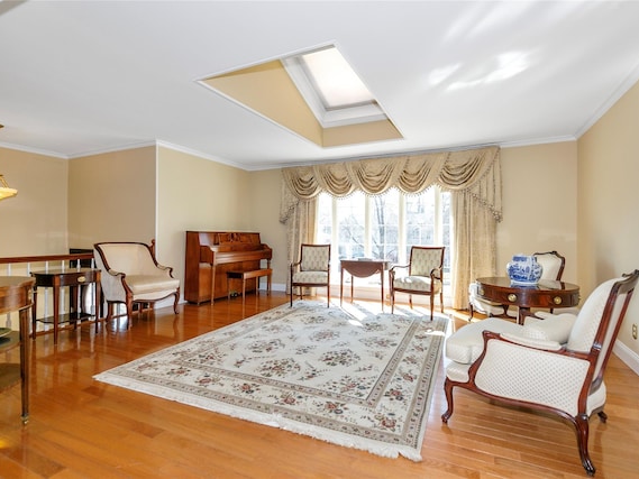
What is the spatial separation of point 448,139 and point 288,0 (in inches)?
128

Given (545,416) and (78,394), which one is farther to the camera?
(78,394)

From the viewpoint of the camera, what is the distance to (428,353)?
9.82ft

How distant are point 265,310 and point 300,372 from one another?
7.31 ft

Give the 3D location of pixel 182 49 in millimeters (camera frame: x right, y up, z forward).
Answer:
(-998, 1389, 2451)

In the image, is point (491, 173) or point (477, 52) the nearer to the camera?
point (477, 52)

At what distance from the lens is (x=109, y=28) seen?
2.23 meters

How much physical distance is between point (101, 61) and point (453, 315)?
15.2 ft

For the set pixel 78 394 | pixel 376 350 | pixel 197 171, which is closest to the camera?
pixel 78 394

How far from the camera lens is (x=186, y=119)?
12.9 ft

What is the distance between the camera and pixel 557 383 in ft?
5.31

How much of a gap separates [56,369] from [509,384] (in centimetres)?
331

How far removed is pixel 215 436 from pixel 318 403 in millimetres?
649

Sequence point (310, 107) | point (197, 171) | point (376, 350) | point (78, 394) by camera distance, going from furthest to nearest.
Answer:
point (197, 171)
point (310, 107)
point (376, 350)
point (78, 394)

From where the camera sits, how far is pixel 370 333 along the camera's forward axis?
11.8ft

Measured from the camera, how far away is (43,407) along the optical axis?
2149 mm

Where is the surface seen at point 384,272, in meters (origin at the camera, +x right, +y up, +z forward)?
(1.02, -0.51, 5.08)

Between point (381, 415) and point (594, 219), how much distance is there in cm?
339

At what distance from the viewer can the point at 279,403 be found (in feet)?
7.06

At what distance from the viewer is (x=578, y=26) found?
2028mm

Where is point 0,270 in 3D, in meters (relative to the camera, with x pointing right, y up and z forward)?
(-4.63, -0.46, 4.98)

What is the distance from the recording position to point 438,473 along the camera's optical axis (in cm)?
151

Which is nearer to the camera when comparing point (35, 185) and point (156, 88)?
point (156, 88)
